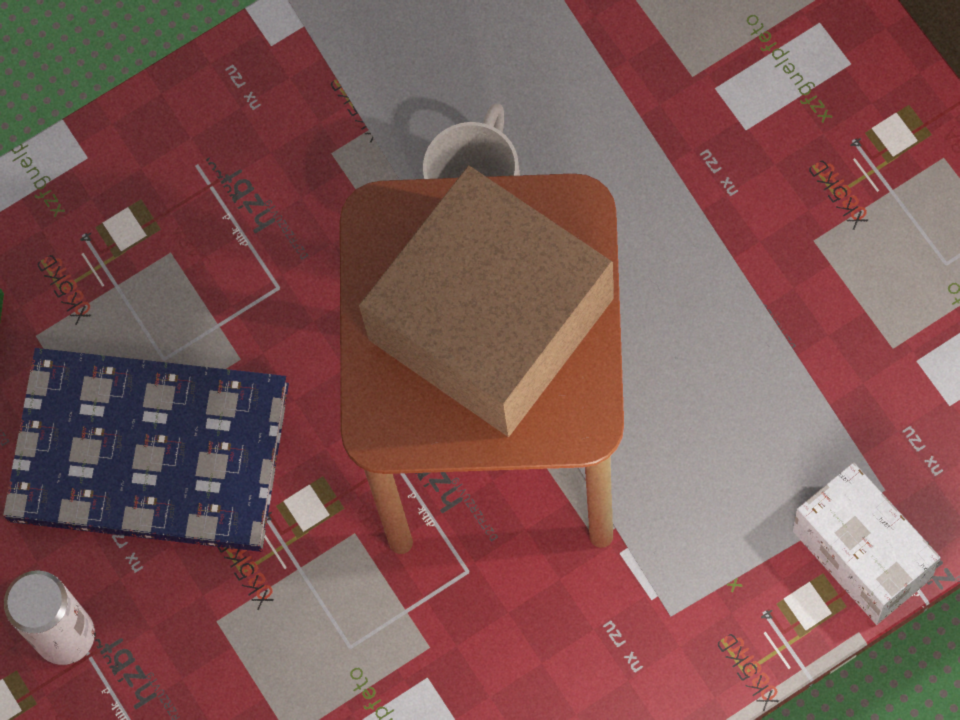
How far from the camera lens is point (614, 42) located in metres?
2.672

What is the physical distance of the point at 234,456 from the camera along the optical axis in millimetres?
2547

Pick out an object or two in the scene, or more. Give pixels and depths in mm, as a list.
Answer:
- box [865, 543]: 2434 mm

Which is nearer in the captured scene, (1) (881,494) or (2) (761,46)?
(1) (881,494)

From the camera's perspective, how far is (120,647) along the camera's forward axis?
8.276 feet

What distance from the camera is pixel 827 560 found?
2.483 metres

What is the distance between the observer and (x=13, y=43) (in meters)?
3.695

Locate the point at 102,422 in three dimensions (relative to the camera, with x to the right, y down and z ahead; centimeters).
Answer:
(-33.2, 5.5, 256.3)

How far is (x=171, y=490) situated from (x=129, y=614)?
113 mm

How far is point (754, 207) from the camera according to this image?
8.581 ft

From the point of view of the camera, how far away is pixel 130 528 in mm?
2532

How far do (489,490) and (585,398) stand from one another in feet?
1.078

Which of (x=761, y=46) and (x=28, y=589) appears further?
(x=761, y=46)

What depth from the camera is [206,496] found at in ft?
8.325

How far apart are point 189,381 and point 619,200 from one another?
418mm

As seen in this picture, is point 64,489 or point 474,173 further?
point 64,489

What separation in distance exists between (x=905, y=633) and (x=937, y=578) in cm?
91.6

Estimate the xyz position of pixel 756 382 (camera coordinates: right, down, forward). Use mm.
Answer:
(243, 20, 2564)
